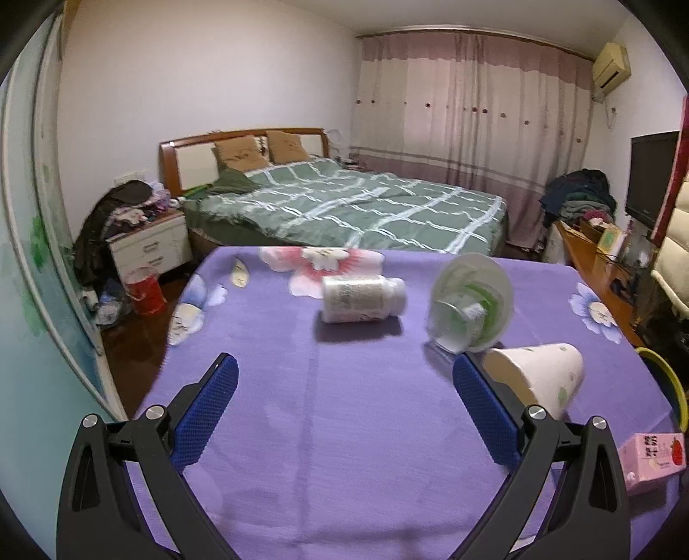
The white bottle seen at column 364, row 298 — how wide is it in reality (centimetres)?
4.5 centimetres
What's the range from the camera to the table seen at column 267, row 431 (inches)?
6.4 inches
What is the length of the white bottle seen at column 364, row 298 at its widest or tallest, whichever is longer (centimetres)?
8.4 centimetres
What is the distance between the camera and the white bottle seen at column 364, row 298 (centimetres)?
25.1 centimetres
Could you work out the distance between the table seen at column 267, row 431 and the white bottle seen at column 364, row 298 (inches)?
5.8 inches
